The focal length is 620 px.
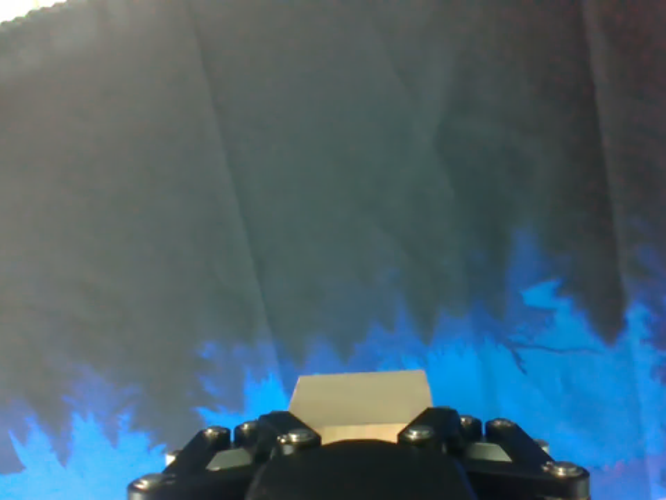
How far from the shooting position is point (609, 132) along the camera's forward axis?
1.135 feet

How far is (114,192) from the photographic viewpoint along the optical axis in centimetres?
39.4

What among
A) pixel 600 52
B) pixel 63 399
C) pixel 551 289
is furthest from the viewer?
pixel 63 399

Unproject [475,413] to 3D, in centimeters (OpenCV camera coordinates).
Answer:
(8.9, 10.2, 38.9)

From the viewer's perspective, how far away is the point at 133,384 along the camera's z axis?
418 millimetres

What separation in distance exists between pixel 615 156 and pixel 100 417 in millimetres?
361

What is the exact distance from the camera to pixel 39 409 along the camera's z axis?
430mm

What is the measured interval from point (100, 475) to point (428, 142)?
30.9cm

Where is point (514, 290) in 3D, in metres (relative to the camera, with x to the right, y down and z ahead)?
(0.109, 0.025, 0.371)

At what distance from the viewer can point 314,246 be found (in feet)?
1.258

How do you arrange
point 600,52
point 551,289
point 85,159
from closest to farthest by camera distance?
point 600,52, point 551,289, point 85,159

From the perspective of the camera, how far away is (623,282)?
1.182 feet

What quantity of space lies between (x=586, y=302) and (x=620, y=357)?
40 millimetres

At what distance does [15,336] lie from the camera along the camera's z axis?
42.2cm

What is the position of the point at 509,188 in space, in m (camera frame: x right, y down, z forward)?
(0.103, -0.036, 0.360)

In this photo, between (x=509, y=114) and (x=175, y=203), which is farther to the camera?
(x=175, y=203)

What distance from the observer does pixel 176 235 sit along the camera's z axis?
1.293ft

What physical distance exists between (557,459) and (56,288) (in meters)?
0.334

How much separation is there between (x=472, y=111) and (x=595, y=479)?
0.786ft

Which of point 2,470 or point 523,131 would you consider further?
point 2,470

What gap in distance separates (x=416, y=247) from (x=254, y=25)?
0.524ft

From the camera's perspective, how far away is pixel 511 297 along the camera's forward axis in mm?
372
